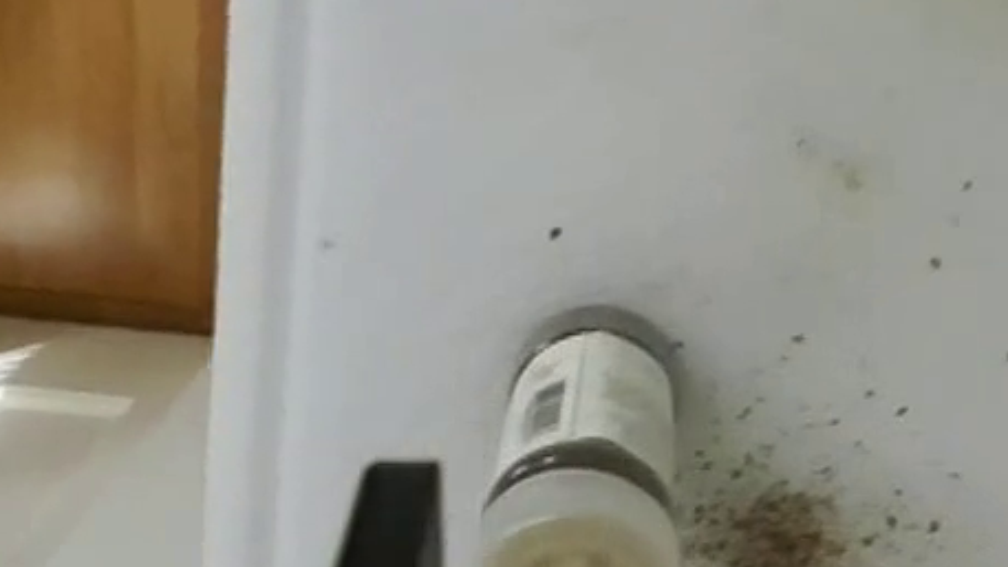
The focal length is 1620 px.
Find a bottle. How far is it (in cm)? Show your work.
Location: (578, 530)
Endpoints: (488, 495), (671, 495)
Size in pixels = 671 − 488 = 183 px
Real size ≈ 3.9 cm
Depth = focal length × real size ÷ size in pixels = 1620 × 3.9 ÷ 183 = 34.5 cm
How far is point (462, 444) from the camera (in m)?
0.444
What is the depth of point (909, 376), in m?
0.425
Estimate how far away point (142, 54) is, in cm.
144.5
